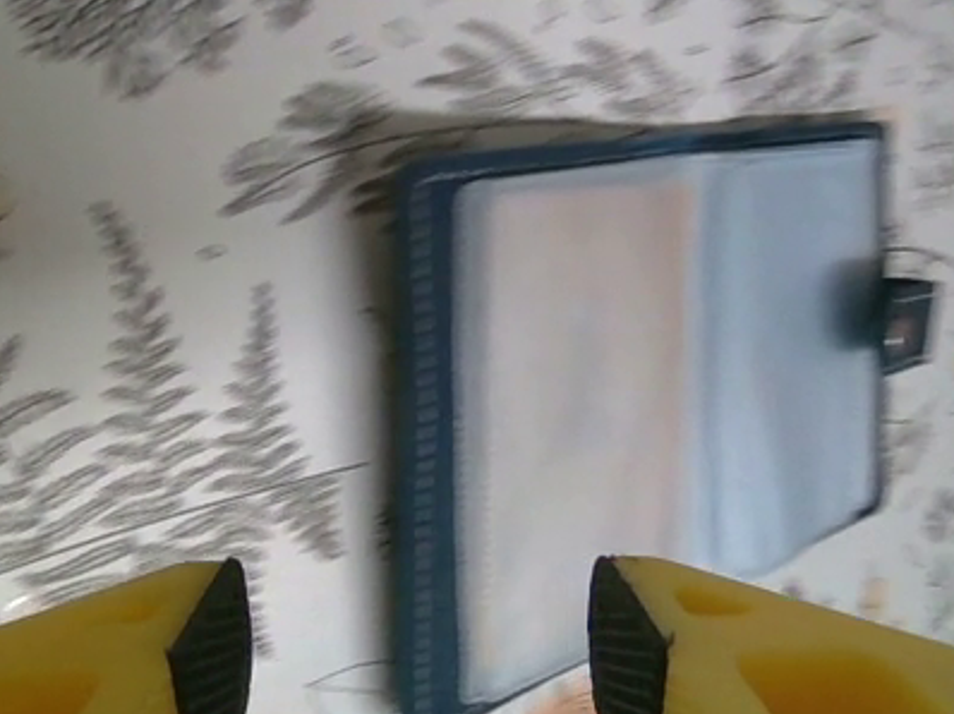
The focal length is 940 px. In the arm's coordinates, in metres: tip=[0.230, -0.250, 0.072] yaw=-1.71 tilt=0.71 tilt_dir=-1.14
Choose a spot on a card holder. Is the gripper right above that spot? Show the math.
Card holder: pixel (643, 362)
Where the gripper would land: (189, 458)
Gap right in the picture ≈ 0.090 m
Gap up in the picture ≈ 0.005 m
Picture right, in the arm's axes = (cos(yaw), sin(yaw)) = (cos(-1.71), sin(-1.71)) = (-0.139, -0.990)
Picture up, in the arm's axes = (-sin(yaw), cos(yaw)) = (0.990, -0.139)
Move = gap right * picture right + gap up * picture up = 0.090 * (-0.139, -0.990) + 0.005 * (0.990, -0.139) = (-0.008, -0.090) m
Goal = tip + move = (0.230, -0.250) + (-0.008, -0.090) = (0.222, -0.340) m
Length of the move = sqrt((-0.008)^2 + (-0.090)^2) = 0.090 m
Lined up (within 0.02 m)? 0.090 >= 0.02, so no
